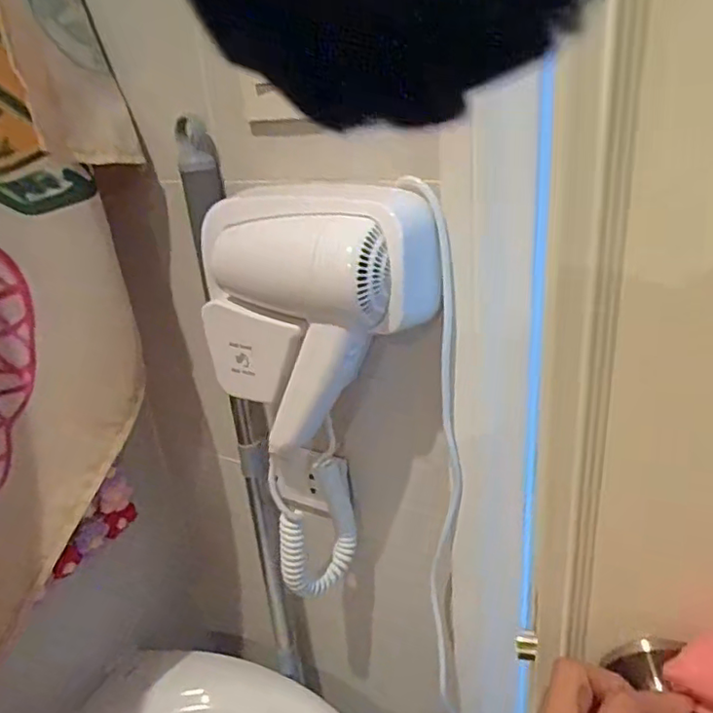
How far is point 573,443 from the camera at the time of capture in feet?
0.872

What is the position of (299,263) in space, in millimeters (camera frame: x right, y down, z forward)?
(-49, -80, 523)

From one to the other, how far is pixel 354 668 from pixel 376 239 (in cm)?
55.4

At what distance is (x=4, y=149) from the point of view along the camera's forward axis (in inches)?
16.34

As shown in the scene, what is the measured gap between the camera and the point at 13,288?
0.465 m

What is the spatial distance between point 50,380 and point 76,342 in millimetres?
37

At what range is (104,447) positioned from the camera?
0.516 metres

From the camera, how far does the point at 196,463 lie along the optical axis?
0.682 m

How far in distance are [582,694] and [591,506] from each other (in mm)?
89

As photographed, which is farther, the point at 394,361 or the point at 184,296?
the point at 184,296

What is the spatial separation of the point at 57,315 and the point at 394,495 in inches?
13.14

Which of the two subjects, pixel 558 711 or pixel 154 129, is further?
pixel 154 129

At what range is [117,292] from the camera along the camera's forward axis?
1.694 feet

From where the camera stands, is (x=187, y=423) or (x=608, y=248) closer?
(x=608, y=248)

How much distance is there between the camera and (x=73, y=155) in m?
0.460

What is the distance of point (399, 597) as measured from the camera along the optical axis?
725 millimetres

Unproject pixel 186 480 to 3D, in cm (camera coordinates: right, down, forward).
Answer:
(-19.2, 14.1, 68.6)

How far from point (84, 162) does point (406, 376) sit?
0.995 feet

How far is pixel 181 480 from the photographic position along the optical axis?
68.4 centimetres

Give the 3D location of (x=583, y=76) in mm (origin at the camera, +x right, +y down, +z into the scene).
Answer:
(76, -93, 202)

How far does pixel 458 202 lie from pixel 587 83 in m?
0.205

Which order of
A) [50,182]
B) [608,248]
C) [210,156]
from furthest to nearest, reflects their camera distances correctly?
[210,156], [50,182], [608,248]

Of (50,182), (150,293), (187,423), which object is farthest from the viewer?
(187,423)
